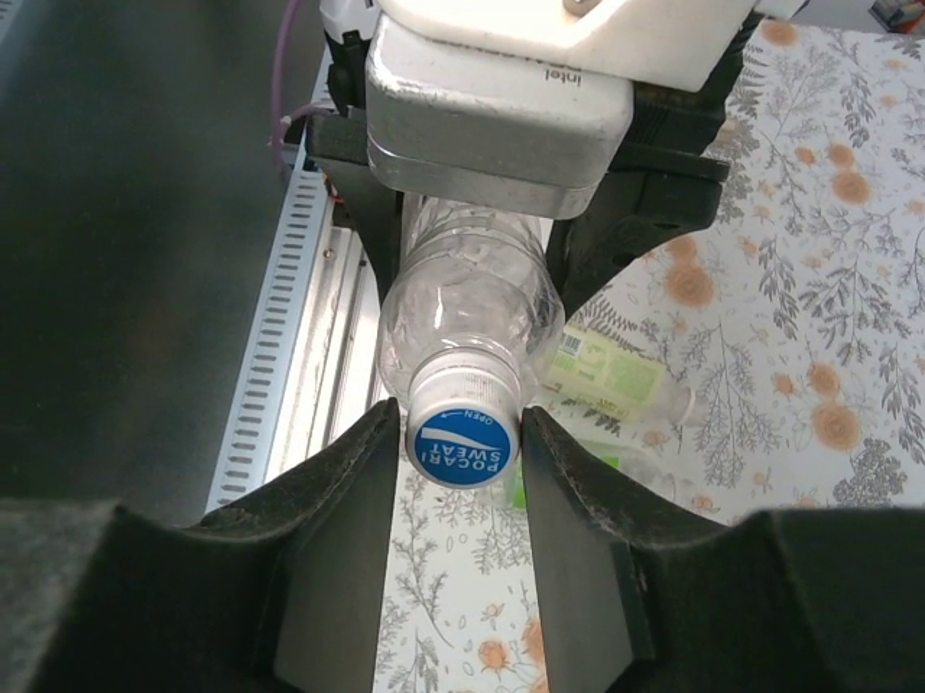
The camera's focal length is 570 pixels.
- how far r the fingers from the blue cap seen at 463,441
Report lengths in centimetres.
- around 0.9 centimetres
